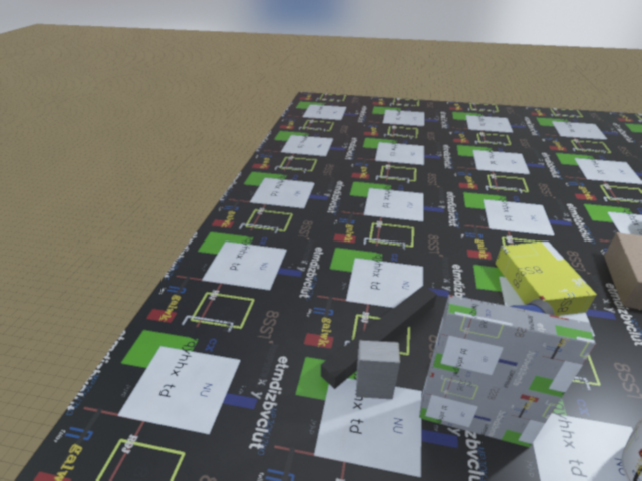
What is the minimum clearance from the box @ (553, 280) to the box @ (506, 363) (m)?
0.149 m.
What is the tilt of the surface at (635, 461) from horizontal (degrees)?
84 degrees.
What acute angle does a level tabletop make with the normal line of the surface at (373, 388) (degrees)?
0 degrees.
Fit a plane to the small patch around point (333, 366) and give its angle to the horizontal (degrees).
1 degree.
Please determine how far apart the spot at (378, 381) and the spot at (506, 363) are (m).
0.125 m.
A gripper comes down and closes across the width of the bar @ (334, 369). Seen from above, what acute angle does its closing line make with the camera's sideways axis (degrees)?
48 degrees.
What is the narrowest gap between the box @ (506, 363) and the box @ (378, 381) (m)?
0.027 m.
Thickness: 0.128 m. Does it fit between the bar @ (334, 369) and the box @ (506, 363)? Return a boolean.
False
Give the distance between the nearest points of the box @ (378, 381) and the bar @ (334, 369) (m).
0.006 m.
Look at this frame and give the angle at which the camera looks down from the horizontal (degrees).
38 degrees.
